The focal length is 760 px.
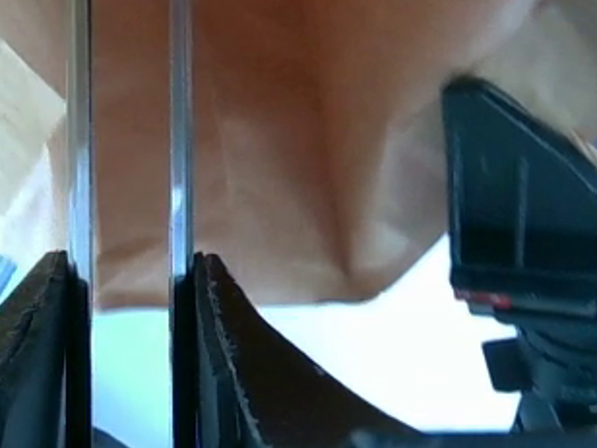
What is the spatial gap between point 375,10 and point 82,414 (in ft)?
0.755

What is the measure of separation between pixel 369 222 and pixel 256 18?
0.372ft

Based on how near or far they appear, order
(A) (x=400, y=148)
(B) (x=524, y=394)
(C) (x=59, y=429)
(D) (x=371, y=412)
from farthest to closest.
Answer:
(B) (x=524, y=394) → (A) (x=400, y=148) → (C) (x=59, y=429) → (D) (x=371, y=412)

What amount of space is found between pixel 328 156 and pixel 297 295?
0.068 m

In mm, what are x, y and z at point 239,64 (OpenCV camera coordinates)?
(-27, -73, 344)

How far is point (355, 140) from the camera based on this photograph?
1.074ft

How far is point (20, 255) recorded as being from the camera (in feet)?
0.754

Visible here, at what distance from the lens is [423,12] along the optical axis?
28.3 cm

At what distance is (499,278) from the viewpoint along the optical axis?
0.985 ft

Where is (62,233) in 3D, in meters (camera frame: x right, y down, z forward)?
(-0.077, 0.003, 0.242)

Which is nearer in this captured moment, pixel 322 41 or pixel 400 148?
pixel 400 148

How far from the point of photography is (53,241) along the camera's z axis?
0.239 m

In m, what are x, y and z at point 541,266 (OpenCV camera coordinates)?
(0.088, 0.015, 0.297)

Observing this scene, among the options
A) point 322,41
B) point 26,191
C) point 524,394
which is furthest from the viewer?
point 524,394

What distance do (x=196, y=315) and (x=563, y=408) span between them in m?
0.307

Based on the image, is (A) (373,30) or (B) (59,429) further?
(A) (373,30)

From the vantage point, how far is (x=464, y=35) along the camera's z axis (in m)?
0.265

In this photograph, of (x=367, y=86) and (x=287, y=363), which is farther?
(x=367, y=86)

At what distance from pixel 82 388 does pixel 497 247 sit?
207mm

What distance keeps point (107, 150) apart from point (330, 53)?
0.114 m

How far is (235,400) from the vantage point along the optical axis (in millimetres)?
83

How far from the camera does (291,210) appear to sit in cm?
32.5

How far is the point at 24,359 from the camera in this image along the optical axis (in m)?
0.090
